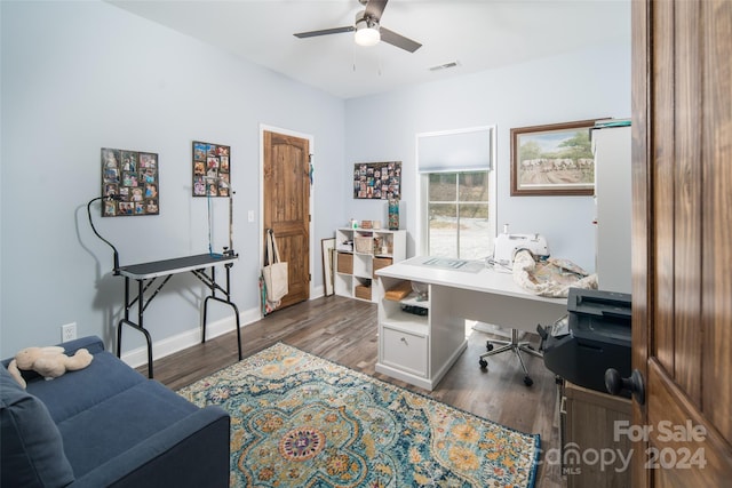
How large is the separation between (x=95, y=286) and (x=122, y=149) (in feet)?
3.56

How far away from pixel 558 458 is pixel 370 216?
3.50 metres

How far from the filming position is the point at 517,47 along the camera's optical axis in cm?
327

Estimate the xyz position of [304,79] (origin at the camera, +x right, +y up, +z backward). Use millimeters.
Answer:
(-746, 2007, -4164)

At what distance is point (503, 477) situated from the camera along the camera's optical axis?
5.44ft

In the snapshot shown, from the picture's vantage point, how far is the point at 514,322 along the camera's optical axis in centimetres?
267

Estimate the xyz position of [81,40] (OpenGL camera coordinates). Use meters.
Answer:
(-2.03, 1.46, -2.44)

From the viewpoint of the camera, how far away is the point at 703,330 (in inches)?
19.9

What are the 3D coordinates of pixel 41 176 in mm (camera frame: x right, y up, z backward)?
(-2185, 455, -2303)

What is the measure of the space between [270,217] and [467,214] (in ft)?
7.72

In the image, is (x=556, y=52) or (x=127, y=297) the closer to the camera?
(x=127, y=297)

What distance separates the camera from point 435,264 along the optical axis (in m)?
2.86

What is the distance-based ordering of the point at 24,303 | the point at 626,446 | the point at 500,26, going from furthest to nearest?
the point at 500,26
the point at 24,303
the point at 626,446

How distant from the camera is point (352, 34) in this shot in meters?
3.07

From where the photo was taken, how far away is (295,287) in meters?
4.41

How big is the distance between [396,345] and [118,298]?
2239mm

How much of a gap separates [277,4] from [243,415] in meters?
2.92

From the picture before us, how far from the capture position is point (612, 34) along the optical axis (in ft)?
9.95

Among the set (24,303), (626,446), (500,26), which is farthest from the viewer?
(500,26)

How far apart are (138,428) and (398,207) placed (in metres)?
3.61

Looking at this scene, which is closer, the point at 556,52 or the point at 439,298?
the point at 439,298

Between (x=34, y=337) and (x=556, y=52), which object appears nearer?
(x=34, y=337)

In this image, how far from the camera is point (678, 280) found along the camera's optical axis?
587mm
